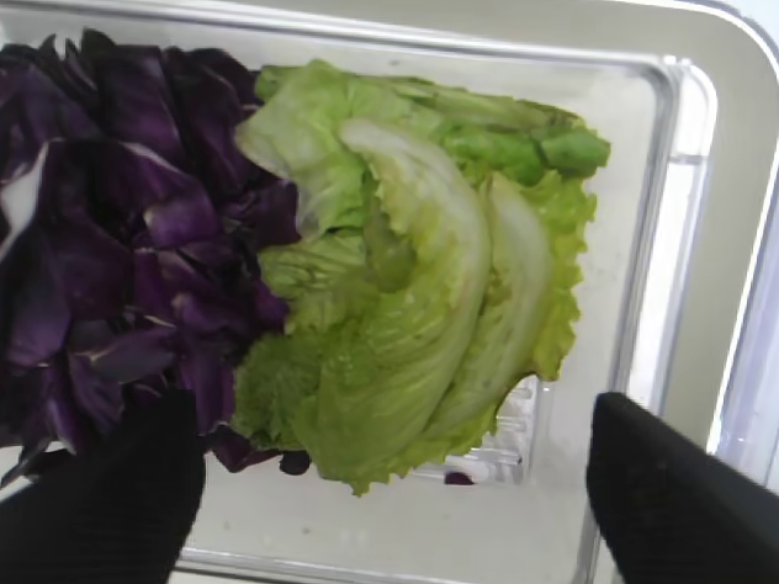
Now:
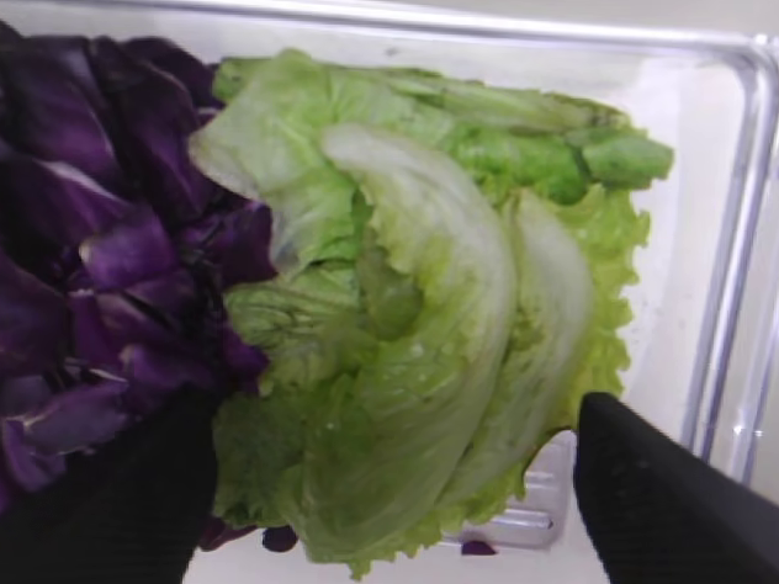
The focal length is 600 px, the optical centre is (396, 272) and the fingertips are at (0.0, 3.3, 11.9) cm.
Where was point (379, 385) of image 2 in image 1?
[380, 326]
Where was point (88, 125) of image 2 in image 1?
[160, 114]
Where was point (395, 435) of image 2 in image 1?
[392, 366]
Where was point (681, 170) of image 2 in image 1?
[614, 160]
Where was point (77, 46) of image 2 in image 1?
[153, 53]
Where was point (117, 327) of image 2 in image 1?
[172, 278]
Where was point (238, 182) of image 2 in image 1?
[272, 164]
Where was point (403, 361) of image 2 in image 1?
[399, 308]
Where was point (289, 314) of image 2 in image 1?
[308, 272]
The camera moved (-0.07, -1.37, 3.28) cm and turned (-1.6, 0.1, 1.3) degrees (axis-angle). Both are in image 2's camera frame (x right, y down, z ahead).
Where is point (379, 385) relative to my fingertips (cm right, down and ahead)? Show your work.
In image 1: (380, 326)
Lens distortion: small
Corrected for the turn = (380, 326) rotated by (1.6, -0.1, -1.3) degrees = (380, 310)
Disparity in y = 310 − 385 = -75 px
Pixels from centre = 310 − 272 = 38 px
Depth = (focal length × move down − pixels from centre × move ahead) / disparity = (600 × (-1.37) − 38 × 3.28) / (-75) = (-822 − 124.64) / (-75) = -946.64 / (-75) = 12.6 cm
Right of the camera = (x − centre x) × depth / focal length = (379 − 396) × 12.6 / 600 = -0.4 cm
Down from the camera = (y − centre y) × depth / focal length = (385 − 272) × 12.6 / 600 = 2.4 cm
Offset = (right, down, depth) − fingertips = (-0.4, 2.4, 12.6) − (0.0, 3.3, 11.9) = (-0.4, -0.9, 0.7) cm
Between the fingers? maybe
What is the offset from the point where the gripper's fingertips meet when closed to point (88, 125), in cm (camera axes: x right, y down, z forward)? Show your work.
In image 1: (160, 114)
Lens distortion: small
Corrected for the turn = (160, 114) rotated by (1.6, -0.1, -1.3) degrees = (153, 101)
Disparity in x = 153 − 88 = 65 px
Pixels from centre = 153 − 396 = -243 px
Depth = (focal length × move right − pixels from centre × move ahead) / disparity = (600 × (-0.07) − (-243) × 3.28) / 65 = (-42 − (-797.04)) / 65 = 755.04 / 65 = 11.6 cm
Right of the camera = (x − centre x) × depth / focal length = (88 − 396) × 11.6 / 600 = -6.0 cm
Down from the camera = (y − centre y) × depth / focal length = (125 − 272) × 11.6 / 600 = -2.8 cm
Offset = (right, down, depth) − fingertips = (-6.0, -2.8, 11.6) − (0.0, 3.3, 11.9) = (-6.0, -6.1, -0.3) cm
Between the fingers? no
